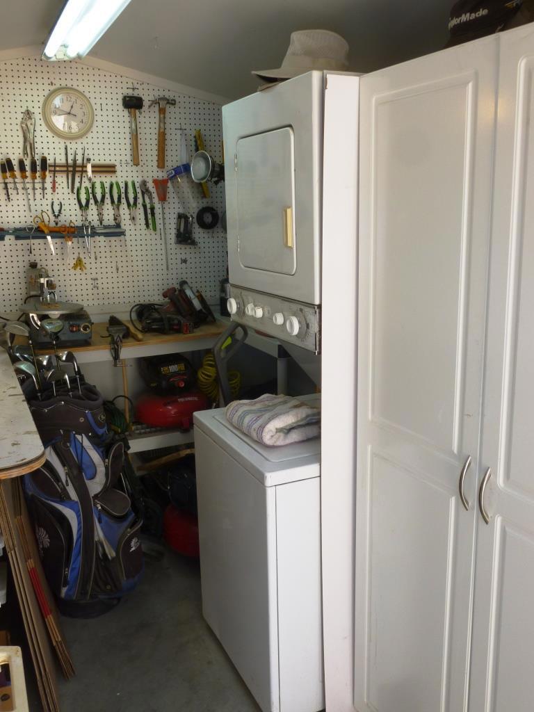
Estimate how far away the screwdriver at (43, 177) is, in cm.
280.6
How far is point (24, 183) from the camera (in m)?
2.768
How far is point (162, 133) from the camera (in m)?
2.960
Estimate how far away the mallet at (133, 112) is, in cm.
292.2
